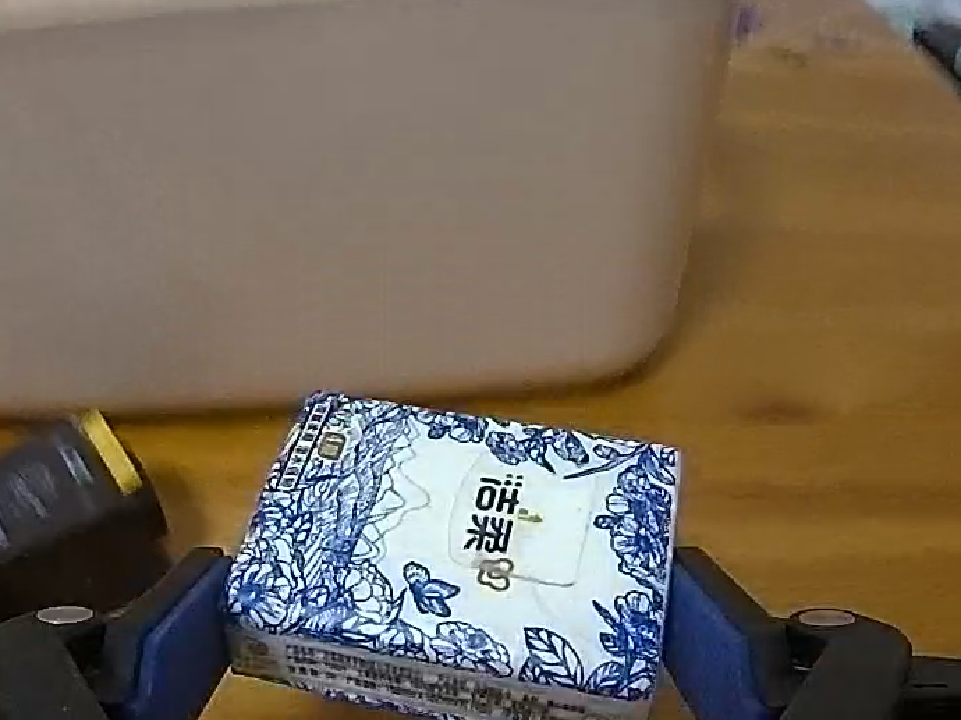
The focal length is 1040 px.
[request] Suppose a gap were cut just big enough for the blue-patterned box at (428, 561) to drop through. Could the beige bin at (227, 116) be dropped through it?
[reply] No
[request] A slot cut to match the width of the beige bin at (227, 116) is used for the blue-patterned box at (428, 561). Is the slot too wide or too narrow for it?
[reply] Too wide
